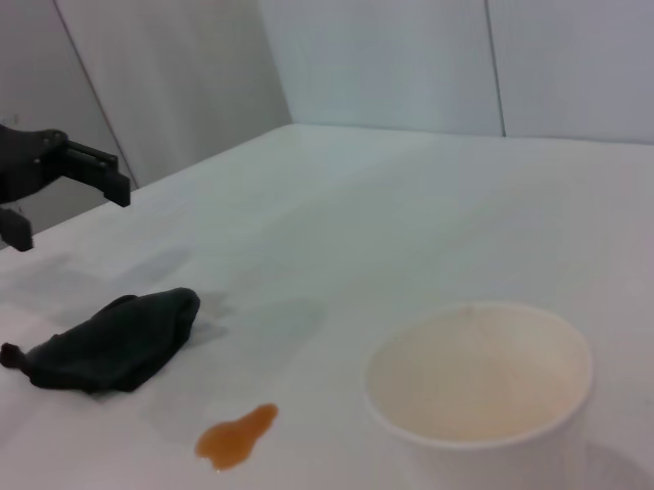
[INFO] the surface at [111, 121] depth estimate (centimetres): 177.7
[INFO] the surface at [109, 119] range from camera (centimetres): 177.5
[INFO] nearer item, the surface at [612, 378] vs the surface at [347, 276]: surface at [612, 378]
[INFO] direct distance the surface at [41, 375]–the surface at [347, 276] (centimetres): 21.4
[INFO] the surface at [612, 378] / the surface at [109, 119] distance (centimetres): 172.5
